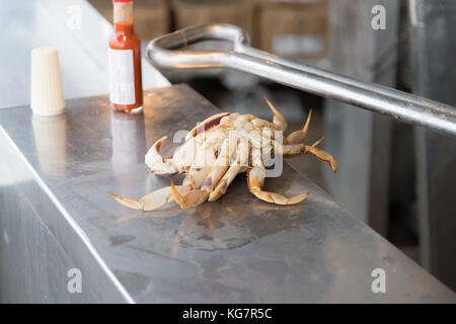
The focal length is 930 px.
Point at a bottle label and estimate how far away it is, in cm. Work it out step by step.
Location: (122, 76)
Edge pixels: (120, 50), (124, 103)
Apparent span = √((124 - 120)² + (103 - 50)²) = 53 px
True span ≈ 7.2 cm
Depth = focal length × true span / apparent span = 930 × 7.2 / 53 = 126.3 cm
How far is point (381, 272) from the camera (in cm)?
90.3
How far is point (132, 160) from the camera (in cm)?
112.5
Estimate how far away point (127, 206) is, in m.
1.006
